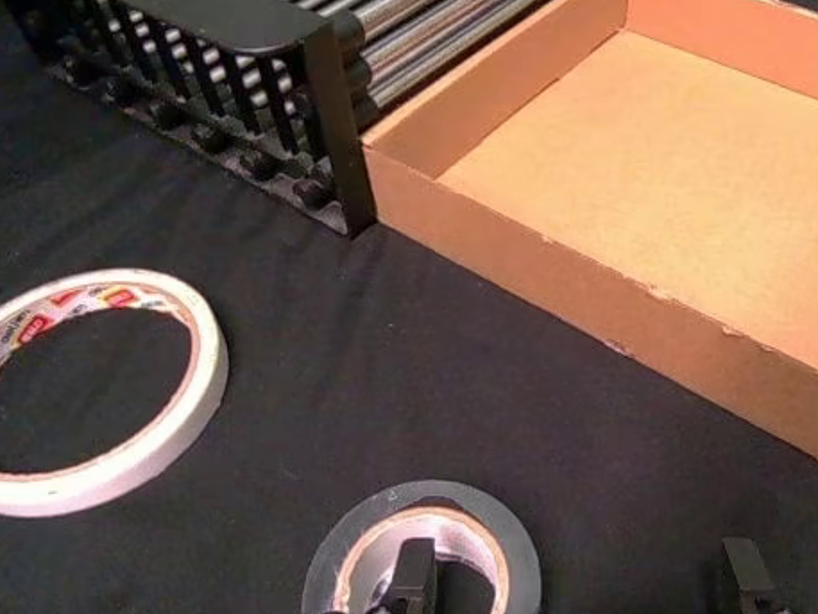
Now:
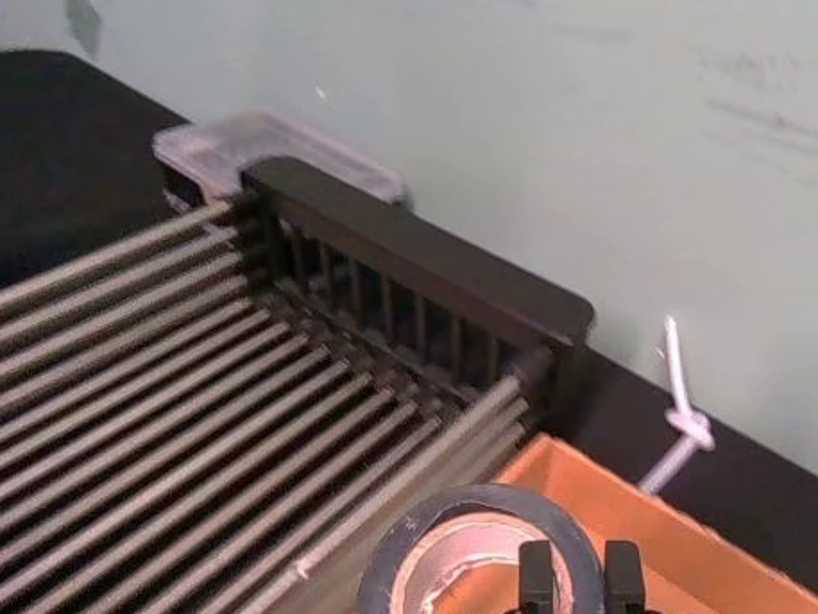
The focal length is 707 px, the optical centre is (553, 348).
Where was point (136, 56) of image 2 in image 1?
out of view
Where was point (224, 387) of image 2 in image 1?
out of view
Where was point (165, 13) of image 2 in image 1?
out of view
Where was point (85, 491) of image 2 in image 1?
hidden
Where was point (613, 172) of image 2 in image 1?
out of view
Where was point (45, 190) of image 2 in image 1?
out of view
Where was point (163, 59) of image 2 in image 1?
out of view
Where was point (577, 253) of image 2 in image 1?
out of view
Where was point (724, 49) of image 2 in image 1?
out of view
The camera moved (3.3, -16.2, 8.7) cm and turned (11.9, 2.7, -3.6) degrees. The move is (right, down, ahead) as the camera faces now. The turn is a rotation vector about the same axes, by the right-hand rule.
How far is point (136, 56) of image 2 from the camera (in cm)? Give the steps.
Match in image 1: out of view, so can't triangulate
Estimated depth: about 61.8 cm
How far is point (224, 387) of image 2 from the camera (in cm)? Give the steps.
Match in image 1: out of view, so can't triangulate
Estimated depth: about 35.1 cm
